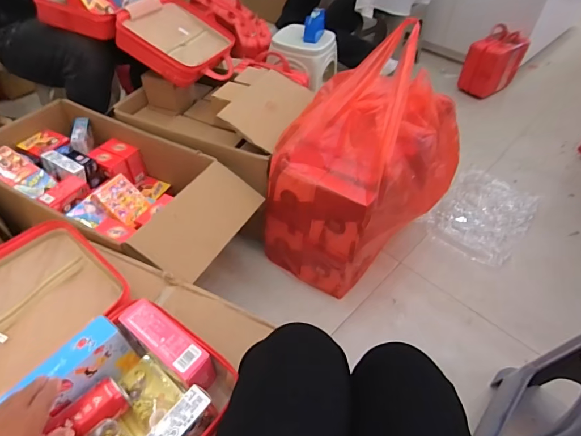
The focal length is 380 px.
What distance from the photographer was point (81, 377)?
531 mm

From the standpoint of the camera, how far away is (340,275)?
0.99m

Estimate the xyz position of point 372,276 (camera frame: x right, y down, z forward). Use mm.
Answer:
(246, 175, 1131)

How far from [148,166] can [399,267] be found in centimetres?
81.4

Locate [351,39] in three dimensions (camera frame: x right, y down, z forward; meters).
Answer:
(0.316, -0.922, 1.961)

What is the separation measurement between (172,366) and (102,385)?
112mm

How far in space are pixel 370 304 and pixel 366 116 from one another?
529mm

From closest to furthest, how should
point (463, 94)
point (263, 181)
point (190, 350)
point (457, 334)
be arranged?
point (190, 350) < point (263, 181) < point (457, 334) < point (463, 94)

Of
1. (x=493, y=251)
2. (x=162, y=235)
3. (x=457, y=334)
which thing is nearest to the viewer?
(x=162, y=235)

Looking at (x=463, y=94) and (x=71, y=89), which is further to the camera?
(x=463, y=94)

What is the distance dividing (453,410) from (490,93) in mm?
1784

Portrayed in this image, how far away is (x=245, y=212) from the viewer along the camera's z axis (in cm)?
89.6

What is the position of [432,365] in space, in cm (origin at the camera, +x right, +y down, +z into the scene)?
(20.1, 20.8, 53.2)

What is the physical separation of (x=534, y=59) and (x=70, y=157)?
7.564ft

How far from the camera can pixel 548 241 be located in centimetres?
138.5

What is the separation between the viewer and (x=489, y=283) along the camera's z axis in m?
1.16

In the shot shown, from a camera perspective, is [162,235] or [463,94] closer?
[162,235]

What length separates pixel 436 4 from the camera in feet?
6.69

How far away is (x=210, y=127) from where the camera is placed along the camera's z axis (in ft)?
3.64

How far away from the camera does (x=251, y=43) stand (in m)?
1.64

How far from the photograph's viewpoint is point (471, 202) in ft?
4.31

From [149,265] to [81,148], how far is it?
0.51 m

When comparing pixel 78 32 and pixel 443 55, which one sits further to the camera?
pixel 443 55
